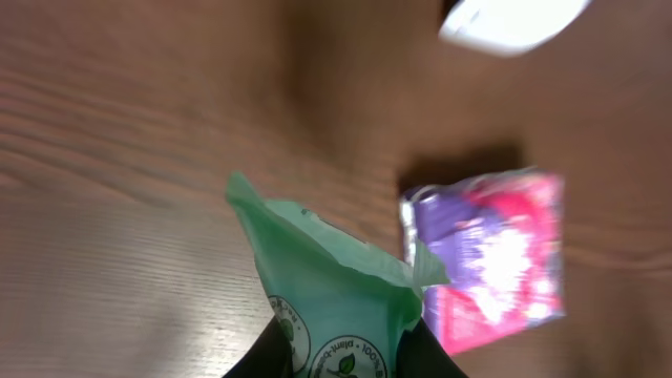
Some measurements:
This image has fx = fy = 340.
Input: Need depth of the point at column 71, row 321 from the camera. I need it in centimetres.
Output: 24.6 centimetres
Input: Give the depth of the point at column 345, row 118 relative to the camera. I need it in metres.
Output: 0.276 metres
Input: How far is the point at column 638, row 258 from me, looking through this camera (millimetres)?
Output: 379 millimetres
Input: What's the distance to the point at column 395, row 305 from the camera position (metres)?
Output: 0.072 metres
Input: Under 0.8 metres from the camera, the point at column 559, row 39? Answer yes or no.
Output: yes
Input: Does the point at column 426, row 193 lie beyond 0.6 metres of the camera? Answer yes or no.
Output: no
